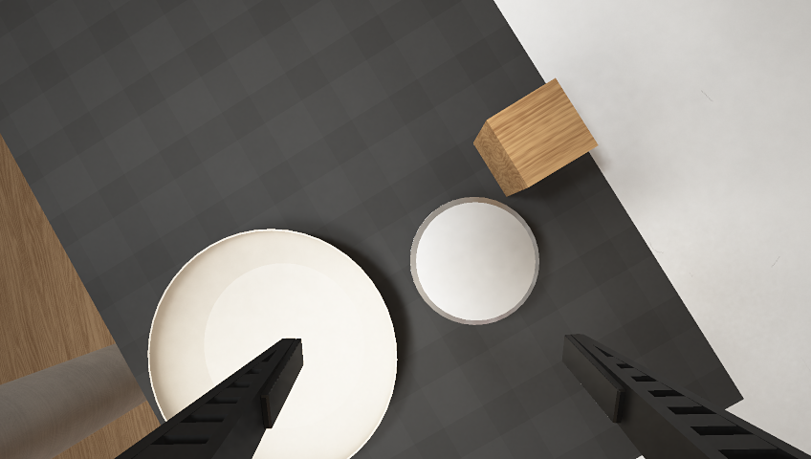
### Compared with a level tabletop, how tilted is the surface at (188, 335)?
about 28°

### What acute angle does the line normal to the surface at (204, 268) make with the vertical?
about 42°

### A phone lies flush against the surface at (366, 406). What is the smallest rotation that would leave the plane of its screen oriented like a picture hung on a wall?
about 56°

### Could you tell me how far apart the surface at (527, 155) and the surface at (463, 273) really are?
about 8.4 cm

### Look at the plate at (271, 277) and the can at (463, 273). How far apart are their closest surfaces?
about 2.5 cm

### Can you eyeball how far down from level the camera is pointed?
about 87°

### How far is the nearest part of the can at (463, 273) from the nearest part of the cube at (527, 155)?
about 1.2 cm

